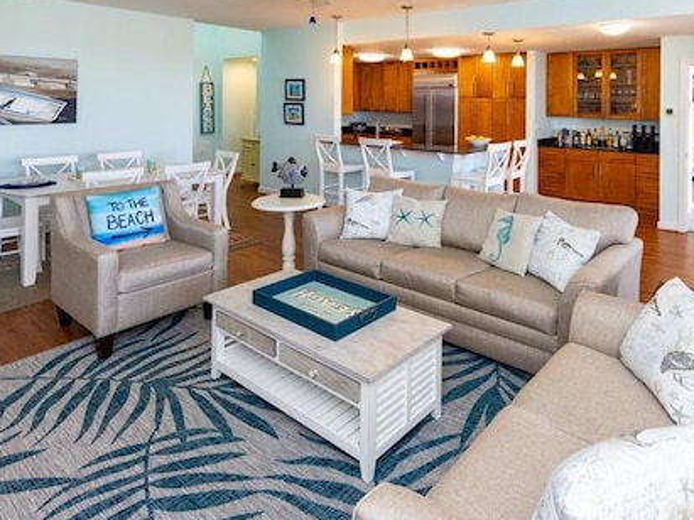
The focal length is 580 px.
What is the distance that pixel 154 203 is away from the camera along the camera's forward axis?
13.7ft

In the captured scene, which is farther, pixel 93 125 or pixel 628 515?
pixel 93 125

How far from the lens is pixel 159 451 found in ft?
8.52

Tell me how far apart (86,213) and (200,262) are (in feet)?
2.57

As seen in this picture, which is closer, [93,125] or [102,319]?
[102,319]

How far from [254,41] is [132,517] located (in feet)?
32.5

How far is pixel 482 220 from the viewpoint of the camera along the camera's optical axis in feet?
12.4

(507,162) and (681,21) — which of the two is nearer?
(681,21)

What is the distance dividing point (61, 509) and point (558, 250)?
2.57 meters

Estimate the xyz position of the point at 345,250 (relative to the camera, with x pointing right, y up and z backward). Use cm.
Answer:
(0, 6, -397)

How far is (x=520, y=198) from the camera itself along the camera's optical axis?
3669mm

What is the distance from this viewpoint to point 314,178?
8.30 metres

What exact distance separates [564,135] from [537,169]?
0.67 m

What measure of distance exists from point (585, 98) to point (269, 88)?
15.3 feet

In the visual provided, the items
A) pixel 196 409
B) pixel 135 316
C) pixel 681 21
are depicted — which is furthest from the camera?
pixel 681 21

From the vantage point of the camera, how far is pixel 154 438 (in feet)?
8.86

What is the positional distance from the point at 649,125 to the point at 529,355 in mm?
6256

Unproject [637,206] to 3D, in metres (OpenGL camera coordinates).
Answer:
(3.95, 0.72, -7.48)

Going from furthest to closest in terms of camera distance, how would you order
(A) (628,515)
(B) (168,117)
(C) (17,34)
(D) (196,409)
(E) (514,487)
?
(B) (168,117), (C) (17,34), (D) (196,409), (E) (514,487), (A) (628,515)

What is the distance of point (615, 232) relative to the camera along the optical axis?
3.27 meters

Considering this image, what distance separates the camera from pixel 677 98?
6259 mm

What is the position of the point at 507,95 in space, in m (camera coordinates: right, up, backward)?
(2.46, 2.52, -8.60)

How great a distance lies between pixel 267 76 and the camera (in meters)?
8.76
